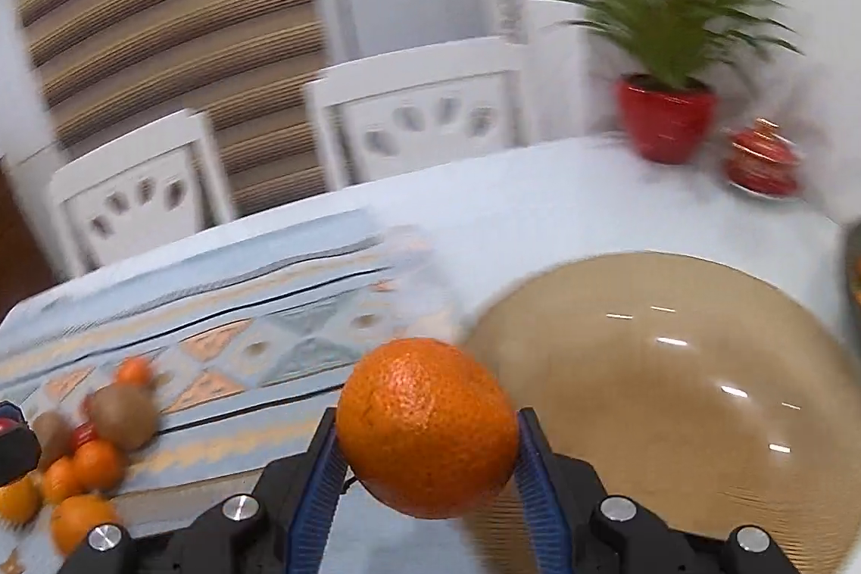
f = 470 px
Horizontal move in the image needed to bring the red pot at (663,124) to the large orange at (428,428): left.
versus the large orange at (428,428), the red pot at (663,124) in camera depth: farther
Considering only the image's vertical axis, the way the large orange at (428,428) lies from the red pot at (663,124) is down.
